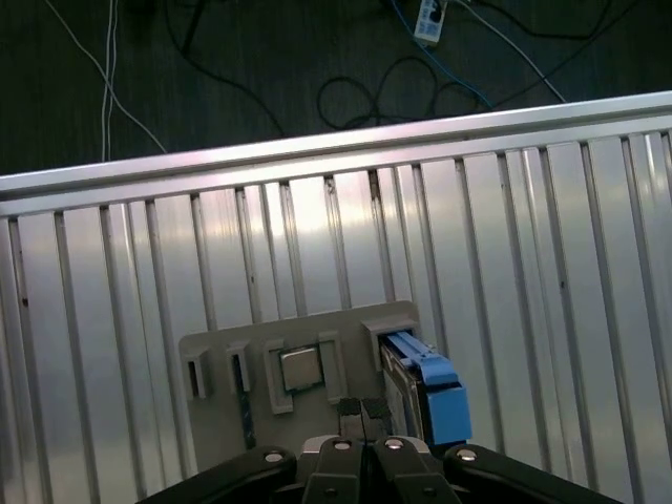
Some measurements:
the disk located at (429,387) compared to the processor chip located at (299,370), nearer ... disk
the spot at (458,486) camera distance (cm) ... 11.0
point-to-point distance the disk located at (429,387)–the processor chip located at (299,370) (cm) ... 15.9
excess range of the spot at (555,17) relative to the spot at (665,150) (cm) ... 87.4
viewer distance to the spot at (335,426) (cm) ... 35.6
